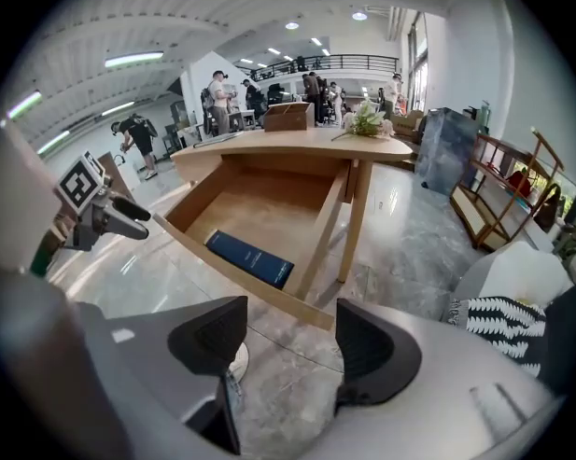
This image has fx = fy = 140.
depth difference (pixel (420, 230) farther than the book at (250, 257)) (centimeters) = 41.5
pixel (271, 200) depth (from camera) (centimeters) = 31.9
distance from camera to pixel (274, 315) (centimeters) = 41.8
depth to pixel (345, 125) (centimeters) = 41.1
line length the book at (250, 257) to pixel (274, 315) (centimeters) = 31.2
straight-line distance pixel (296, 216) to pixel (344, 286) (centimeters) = 35.8
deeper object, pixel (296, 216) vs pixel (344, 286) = pixel (344, 286)
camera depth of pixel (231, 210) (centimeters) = 32.4
